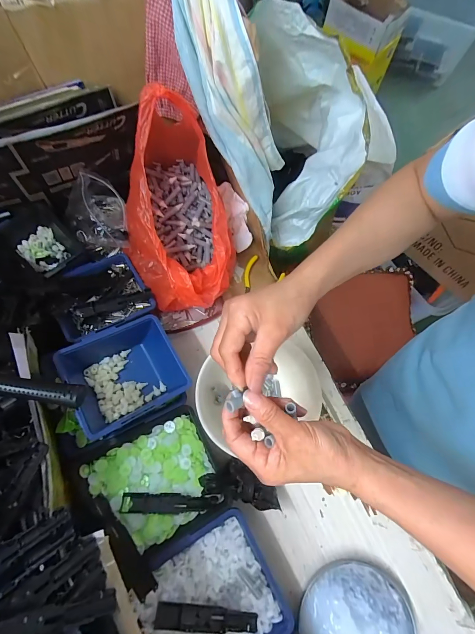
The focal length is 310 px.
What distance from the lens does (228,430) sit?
25.6 centimetres

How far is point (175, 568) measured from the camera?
0.378m

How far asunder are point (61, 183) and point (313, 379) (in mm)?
501

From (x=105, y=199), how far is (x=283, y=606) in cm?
66.0

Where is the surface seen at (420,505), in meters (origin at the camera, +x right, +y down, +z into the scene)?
(0.139, 0.142, 0.236)

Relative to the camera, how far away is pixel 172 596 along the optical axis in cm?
36.4

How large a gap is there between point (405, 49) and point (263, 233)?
1.876m

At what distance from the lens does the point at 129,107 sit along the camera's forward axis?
0.432m

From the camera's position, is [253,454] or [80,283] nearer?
[253,454]

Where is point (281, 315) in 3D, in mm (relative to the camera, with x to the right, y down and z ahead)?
(36, -2, 256)

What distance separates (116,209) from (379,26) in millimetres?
1523

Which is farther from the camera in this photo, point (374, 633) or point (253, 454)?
point (374, 633)

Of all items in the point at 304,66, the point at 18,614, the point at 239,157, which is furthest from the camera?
the point at 304,66

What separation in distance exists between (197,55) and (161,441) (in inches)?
19.78

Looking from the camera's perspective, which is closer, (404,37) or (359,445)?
(359,445)

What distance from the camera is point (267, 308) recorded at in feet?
0.831

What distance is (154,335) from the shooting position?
0.481m

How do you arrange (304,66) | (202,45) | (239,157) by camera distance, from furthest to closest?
(304,66)
(239,157)
(202,45)

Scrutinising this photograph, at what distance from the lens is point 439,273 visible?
1.018m

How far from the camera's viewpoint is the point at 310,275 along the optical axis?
28.2 cm

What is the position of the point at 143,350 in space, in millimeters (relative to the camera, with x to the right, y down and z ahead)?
(-143, 51, 474)

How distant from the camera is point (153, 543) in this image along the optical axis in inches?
15.00

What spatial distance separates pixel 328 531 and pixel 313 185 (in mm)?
558
